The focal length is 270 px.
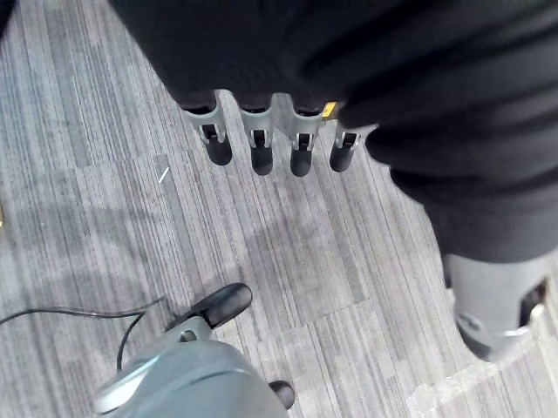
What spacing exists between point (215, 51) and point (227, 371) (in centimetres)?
23.5

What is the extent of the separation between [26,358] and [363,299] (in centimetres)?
68.0

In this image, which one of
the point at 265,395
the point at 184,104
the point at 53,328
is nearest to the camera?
the point at 184,104

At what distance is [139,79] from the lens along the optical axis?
0.61 metres

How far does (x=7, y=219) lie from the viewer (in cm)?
52.3

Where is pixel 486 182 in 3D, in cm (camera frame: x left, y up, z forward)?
(-4.3, 0.9, 5.8)

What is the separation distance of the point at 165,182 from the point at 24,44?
1.350ft

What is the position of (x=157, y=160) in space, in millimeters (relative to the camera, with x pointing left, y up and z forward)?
(279, 140, 595)

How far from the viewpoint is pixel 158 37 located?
0.219ft

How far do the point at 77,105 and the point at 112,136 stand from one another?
9.5 centimetres

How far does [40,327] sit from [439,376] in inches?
33.88

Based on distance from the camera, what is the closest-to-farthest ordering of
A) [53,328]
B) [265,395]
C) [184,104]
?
1. [184,104]
2. [265,395]
3. [53,328]

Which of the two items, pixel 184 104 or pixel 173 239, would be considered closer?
pixel 184 104

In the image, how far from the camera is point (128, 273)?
1.827 feet

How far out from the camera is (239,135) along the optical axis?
2.080 ft

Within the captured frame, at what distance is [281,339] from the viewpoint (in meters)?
0.59

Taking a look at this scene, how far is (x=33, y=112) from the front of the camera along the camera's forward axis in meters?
0.55

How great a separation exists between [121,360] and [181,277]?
7.40 inches

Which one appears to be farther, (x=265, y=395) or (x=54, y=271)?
(x=54, y=271)

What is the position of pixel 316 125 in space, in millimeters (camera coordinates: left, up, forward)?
(-17, 54, 149)

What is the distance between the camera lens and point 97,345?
52.7 cm

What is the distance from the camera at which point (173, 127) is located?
0.61m

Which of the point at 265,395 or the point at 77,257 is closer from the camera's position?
the point at 265,395
